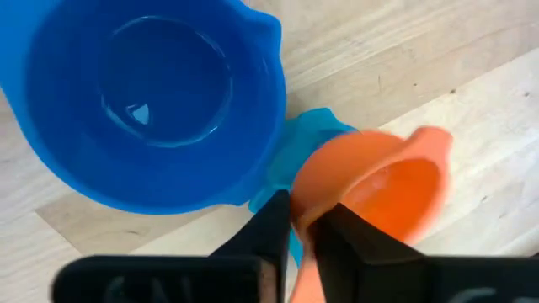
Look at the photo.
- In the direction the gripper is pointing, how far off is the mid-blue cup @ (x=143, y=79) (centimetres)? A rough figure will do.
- 3 cm
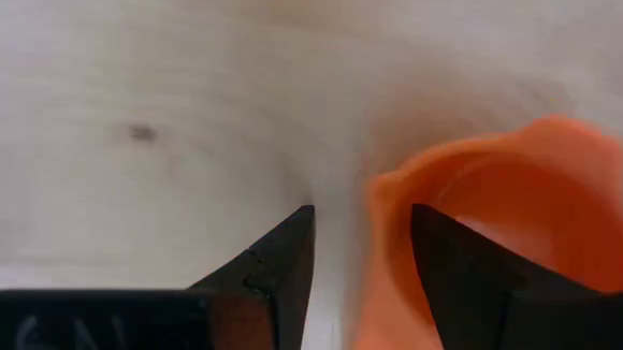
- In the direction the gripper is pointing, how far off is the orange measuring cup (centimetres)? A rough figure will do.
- 1 cm
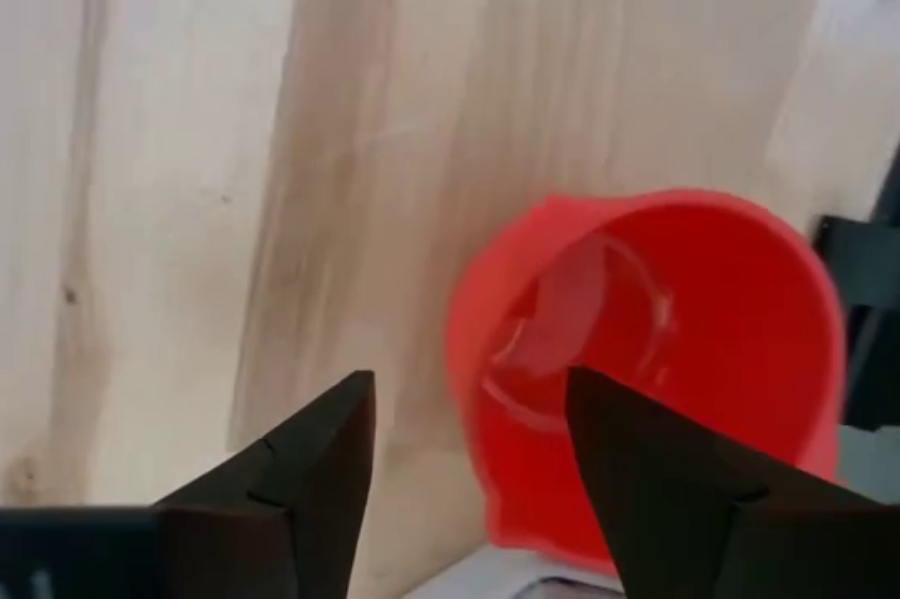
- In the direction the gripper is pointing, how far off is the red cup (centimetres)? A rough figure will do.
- 5 cm
